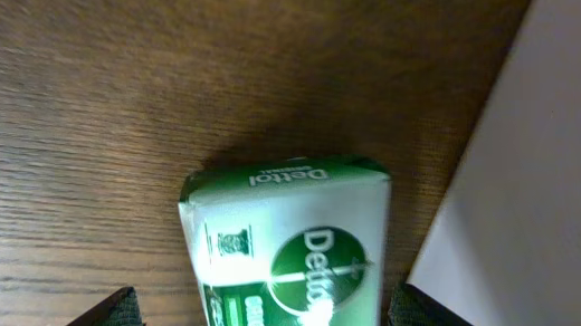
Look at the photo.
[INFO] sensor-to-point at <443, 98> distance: 4.6 inches
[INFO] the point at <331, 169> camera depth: 3.9 inches
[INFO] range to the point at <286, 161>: 4.4 inches
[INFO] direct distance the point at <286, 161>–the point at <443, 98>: 2.1 inches
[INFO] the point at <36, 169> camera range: 4.0 inches
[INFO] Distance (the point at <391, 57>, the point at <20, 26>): 4.0 inches
